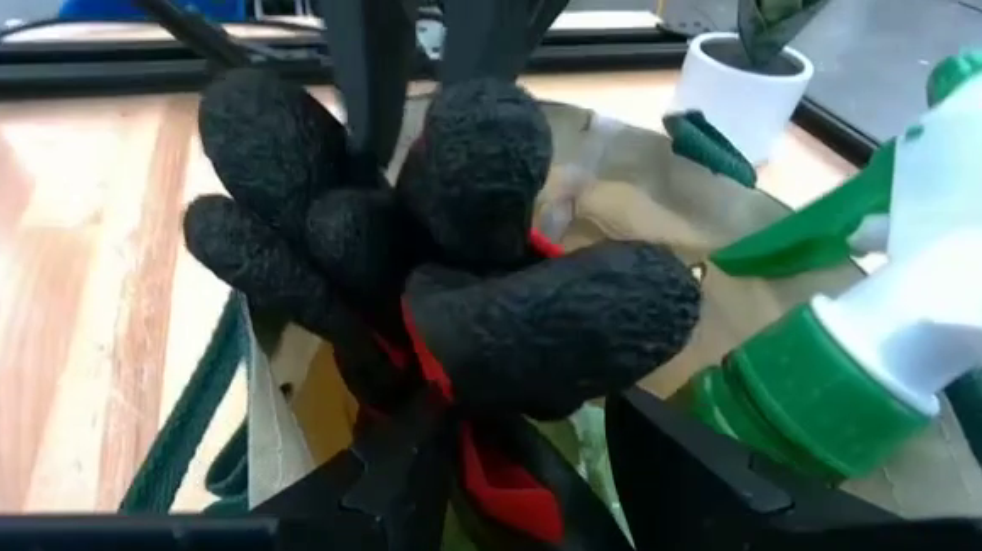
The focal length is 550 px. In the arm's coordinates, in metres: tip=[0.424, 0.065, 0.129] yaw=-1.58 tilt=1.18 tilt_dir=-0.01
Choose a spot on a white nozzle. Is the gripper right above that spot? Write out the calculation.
White nozzle: pixel (931, 306)
Going straight down, the gripper lands: below the picture
Gap right in the picture ≈ 0.076 m
Gap up in the picture ≈ 0.008 m
Picture right, in the arm's axes = (cos(yaw), sin(yaw)) = (cos(-1.58), sin(-1.58)) = (-0.009, -1.000)
Picture up, in the arm's axes = (-sin(yaw), cos(yaw)) = (1.000, -0.009)
Move = gap right × picture right + gap up × picture up = 0.076 × (-0.009, -1.000) + 0.008 × (1.000, -0.009) = (0.007, -0.076) m
Target = tip + move = (0.424, 0.065) + (0.007, -0.076) = (0.431, -0.011) m
Distance to move = √(0.007² + (-0.076)²) = 0.076 m
Lined up (within 0.02 m)? 0.076 ≥ 0.02, so no
